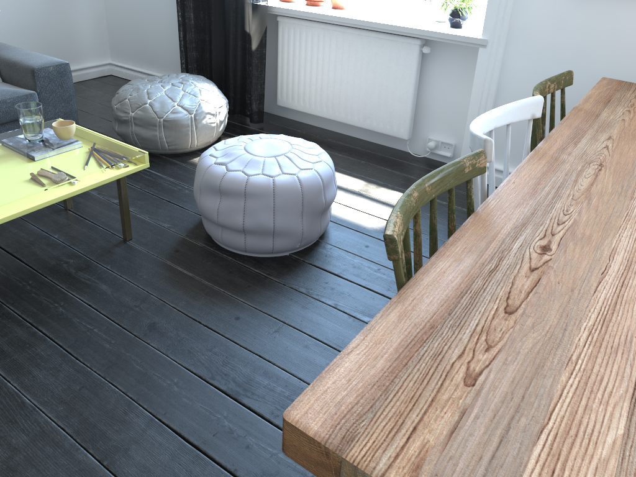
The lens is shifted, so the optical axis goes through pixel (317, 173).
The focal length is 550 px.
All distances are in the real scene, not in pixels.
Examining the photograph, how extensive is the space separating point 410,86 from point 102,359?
214cm

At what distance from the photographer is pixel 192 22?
369 centimetres

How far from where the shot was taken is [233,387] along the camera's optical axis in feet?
5.30

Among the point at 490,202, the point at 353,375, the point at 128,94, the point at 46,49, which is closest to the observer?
the point at 353,375

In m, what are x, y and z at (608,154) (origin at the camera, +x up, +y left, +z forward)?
(0.05, -0.80, 1.51)

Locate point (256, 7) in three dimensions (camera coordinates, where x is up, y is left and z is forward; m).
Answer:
(1.01, 0.38, 3.33)

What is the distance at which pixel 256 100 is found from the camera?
3.58 metres

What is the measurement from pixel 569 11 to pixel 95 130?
9.07 feet

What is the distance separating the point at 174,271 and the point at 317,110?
1.72 metres

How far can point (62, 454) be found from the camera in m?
1.39

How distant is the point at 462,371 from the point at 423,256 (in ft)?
5.23

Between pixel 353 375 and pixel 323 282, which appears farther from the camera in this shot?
pixel 323 282

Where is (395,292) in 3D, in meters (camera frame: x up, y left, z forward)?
(-0.45, -0.30, 2.07)

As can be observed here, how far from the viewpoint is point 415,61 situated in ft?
10.0

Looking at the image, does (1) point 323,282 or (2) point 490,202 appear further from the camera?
(1) point 323,282

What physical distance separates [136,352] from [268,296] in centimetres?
49

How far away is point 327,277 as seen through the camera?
7.01 feet

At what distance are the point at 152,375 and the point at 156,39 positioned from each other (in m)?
3.12

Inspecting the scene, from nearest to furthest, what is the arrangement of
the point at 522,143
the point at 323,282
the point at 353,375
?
the point at 353,375 → the point at 323,282 → the point at 522,143

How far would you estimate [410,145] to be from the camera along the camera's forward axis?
335cm

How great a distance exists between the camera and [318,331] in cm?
185

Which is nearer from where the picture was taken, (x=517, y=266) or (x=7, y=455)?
(x=517, y=266)

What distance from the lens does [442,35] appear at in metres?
2.86
